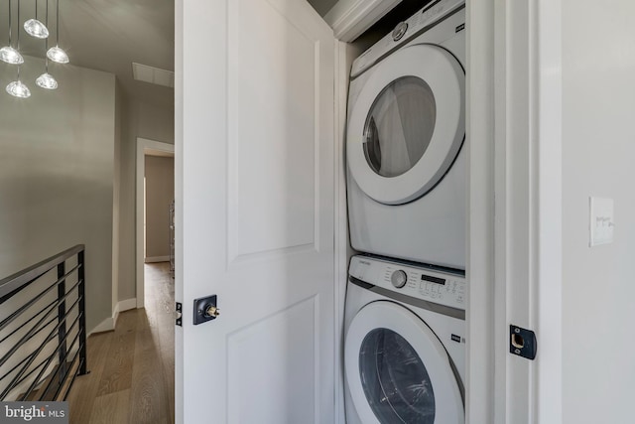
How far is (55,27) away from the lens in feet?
6.52

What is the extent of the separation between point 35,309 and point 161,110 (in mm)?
2448

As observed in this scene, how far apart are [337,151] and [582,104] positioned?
31.1 inches

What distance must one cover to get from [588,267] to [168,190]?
23.3 feet

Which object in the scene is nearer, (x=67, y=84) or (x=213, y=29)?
(x=213, y=29)

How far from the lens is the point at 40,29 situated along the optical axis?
4.50 feet

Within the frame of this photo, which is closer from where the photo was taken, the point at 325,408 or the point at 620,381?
the point at 620,381

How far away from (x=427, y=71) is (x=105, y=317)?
3.39m

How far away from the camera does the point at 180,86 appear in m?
0.64

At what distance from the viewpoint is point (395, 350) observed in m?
1.03

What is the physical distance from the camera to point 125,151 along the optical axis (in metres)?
3.18

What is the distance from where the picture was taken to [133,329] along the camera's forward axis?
108 inches

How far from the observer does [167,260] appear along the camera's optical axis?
6547mm

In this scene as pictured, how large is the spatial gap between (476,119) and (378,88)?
0.60 m

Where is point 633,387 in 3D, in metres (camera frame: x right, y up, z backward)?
(0.86, -0.48, -0.76)

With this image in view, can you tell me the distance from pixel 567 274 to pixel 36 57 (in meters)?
3.71

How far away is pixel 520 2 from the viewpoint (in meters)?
0.47

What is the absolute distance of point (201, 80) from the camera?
2.21 feet

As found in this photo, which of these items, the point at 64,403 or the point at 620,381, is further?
the point at 64,403

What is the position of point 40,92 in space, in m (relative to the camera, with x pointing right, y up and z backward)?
(-2.37, 1.02, -2.37)

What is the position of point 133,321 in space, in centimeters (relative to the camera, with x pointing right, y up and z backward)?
(-194, -115, -292)

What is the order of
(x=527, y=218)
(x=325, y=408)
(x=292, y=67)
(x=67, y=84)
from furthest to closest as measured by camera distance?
(x=67, y=84), (x=325, y=408), (x=292, y=67), (x=527, y=218)

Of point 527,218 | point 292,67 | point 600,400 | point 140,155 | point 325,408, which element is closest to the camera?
point 527,218
